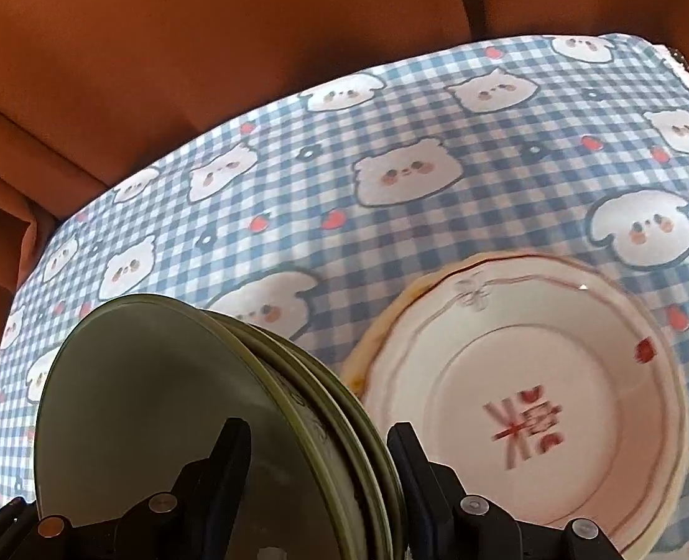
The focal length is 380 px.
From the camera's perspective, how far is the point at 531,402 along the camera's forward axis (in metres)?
0.186

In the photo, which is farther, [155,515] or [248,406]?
[248,406]

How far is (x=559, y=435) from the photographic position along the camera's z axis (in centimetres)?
17.1

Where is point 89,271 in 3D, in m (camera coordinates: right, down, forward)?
(-0.350, -0.023, 0.447)

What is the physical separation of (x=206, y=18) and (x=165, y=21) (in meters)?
0.051

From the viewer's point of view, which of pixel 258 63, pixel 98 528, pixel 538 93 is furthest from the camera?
pixel 258 63

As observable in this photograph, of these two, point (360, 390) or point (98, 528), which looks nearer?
point (98, 528)

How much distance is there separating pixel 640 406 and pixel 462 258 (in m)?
0.164

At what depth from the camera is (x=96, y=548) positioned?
0.052m

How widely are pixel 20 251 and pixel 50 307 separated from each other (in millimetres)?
292

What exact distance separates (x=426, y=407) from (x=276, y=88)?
45.0cm

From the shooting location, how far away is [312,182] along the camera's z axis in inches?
14.74

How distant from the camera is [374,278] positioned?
0.957 ft

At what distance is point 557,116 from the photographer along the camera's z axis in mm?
327

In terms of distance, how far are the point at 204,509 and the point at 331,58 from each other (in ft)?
1.663

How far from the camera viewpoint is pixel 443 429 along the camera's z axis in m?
0.194

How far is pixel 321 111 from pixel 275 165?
0.332 feet

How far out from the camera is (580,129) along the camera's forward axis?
1.018 feet

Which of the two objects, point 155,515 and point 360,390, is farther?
point 360,390

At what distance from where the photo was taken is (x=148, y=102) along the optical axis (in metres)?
0.444

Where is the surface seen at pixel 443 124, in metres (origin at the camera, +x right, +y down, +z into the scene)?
(0.102, -0.163, 0.365)

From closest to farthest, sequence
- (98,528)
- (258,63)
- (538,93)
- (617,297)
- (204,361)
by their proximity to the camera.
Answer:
(98,528), (204,361), (617,297), (538,93), (258,63)

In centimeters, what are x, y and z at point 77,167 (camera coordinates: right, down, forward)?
(-42.7, -20.2, 49.7)
